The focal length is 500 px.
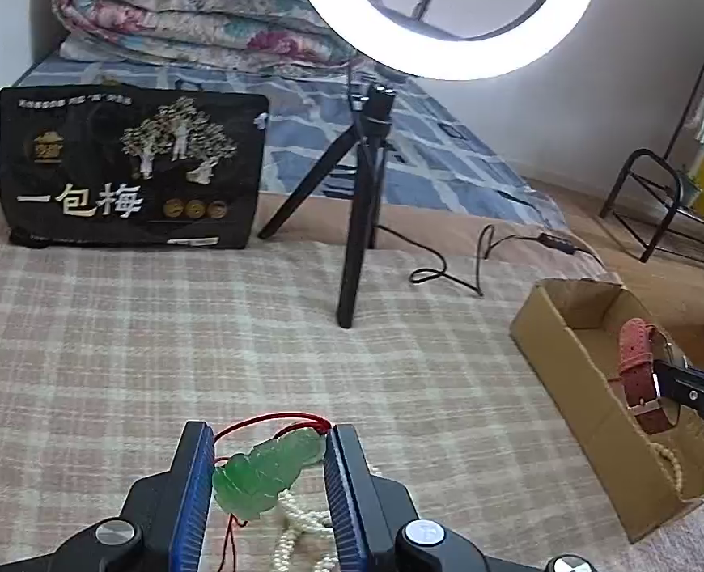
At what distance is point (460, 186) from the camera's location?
81.1 cm

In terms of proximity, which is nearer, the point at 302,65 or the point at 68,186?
the point at 68,186

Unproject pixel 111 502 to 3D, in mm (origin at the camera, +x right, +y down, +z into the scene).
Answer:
(-133, 123, 240)

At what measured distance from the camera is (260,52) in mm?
1019

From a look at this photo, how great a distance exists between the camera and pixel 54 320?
0.328 meters

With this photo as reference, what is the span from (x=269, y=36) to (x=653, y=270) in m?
1.654

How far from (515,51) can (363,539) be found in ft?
1.298

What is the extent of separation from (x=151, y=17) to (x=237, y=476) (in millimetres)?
1046

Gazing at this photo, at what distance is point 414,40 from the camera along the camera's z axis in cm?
34.6

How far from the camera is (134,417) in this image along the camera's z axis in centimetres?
29.0

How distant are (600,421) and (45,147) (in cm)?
51.5

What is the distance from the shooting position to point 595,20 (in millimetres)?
1641

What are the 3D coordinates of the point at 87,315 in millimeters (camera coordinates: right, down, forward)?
(-201, 21, 343)

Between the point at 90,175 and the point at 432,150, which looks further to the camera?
the point at 432,150

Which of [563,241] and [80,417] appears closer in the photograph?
[80,417]

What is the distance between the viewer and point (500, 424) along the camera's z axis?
38.7 cm

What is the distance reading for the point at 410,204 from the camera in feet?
2.289

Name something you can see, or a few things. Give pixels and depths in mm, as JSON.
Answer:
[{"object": "green pendant", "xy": [265, 475], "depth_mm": 111}]
